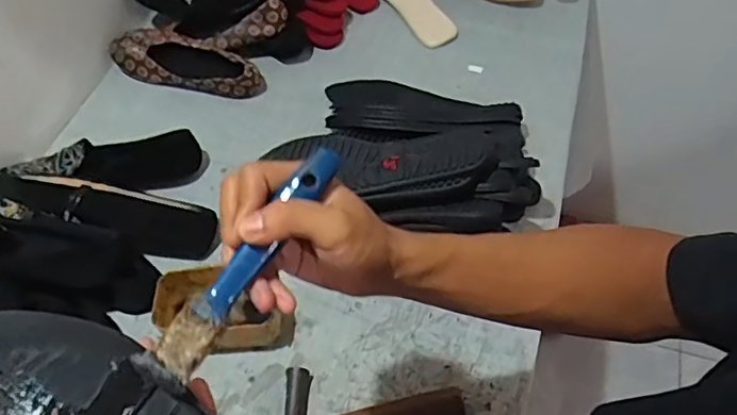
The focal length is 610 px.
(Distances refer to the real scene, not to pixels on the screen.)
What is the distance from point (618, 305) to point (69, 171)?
2.043 ft

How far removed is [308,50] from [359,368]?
0.494 metres

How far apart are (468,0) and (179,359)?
0.809m

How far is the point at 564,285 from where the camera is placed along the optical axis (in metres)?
0.405

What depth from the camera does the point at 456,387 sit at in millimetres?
628

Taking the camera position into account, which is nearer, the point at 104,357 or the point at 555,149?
the point at 104,357

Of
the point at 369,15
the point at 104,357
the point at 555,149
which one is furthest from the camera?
the point at 369,15

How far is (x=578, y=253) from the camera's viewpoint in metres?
0.409

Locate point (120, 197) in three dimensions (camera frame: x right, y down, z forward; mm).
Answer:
(-284, -12, 698)

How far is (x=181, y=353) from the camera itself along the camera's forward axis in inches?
13.15

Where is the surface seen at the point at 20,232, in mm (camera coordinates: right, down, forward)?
(-378, 27, 661)

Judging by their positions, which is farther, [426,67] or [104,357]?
[426,67]

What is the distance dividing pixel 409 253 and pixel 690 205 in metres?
1.130

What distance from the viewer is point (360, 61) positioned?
903 mm

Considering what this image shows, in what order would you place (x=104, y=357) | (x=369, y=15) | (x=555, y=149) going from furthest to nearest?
(x=369, y=15) → (x=555, y=149) → (x=104, y=357)

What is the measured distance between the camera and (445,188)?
633 millimetres

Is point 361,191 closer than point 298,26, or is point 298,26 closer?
point 361,191

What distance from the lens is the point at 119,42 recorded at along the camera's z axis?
88.2 cm

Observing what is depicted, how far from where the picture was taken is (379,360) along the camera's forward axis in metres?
0.662

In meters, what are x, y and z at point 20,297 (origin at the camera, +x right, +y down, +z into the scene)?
(-0.360, 0.093, 0.630)

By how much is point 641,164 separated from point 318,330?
90.4cm

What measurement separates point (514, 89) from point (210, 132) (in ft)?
1.395

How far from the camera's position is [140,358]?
0.333 m
